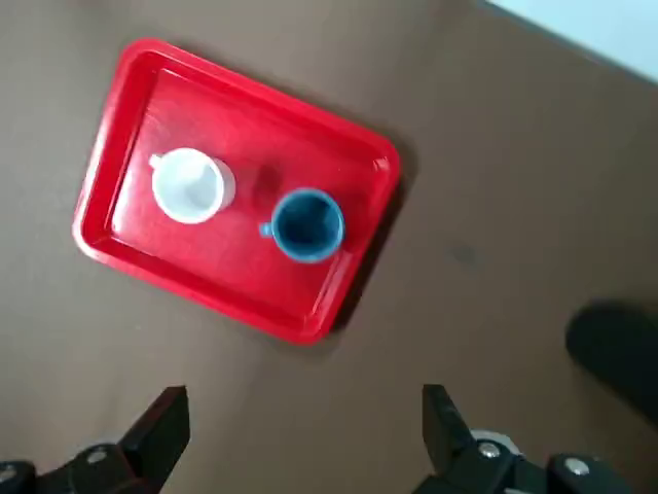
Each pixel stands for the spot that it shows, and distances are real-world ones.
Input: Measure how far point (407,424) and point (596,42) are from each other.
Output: ~51.0 cm
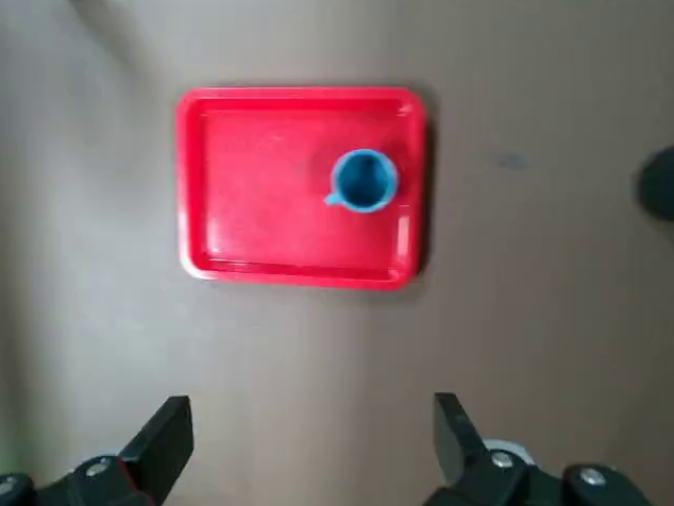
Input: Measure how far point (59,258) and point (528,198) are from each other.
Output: ~71.2 cm
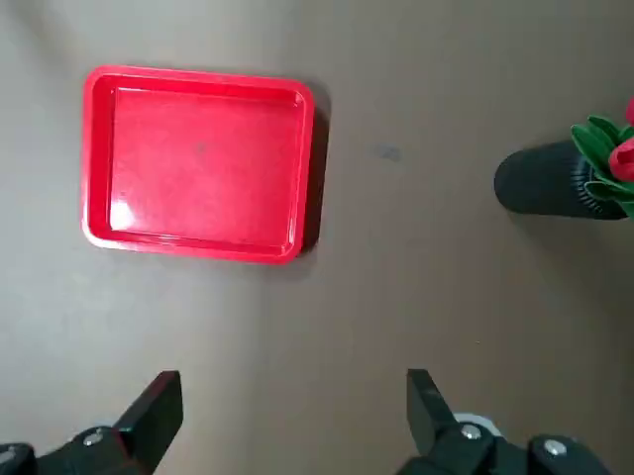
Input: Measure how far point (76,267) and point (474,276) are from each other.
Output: ~62.3 cm
